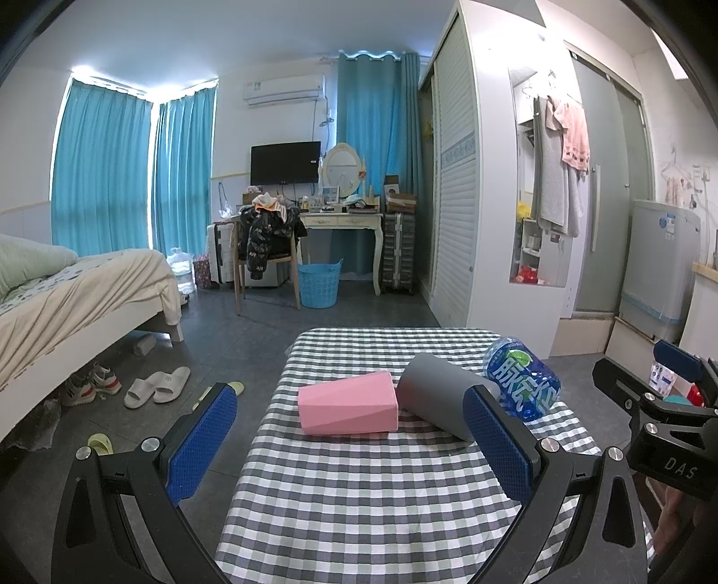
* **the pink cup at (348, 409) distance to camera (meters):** 0.248
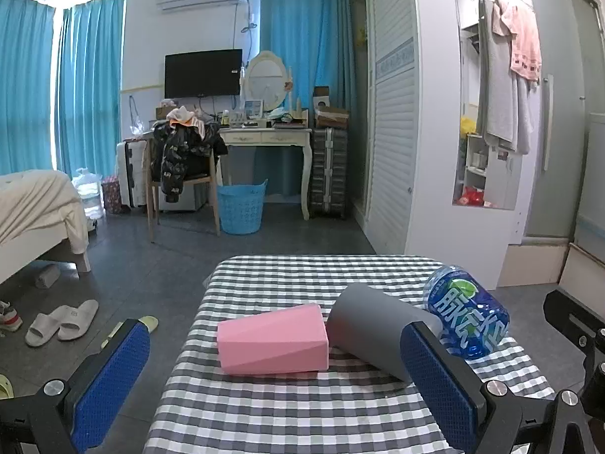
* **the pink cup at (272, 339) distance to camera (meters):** 0.249
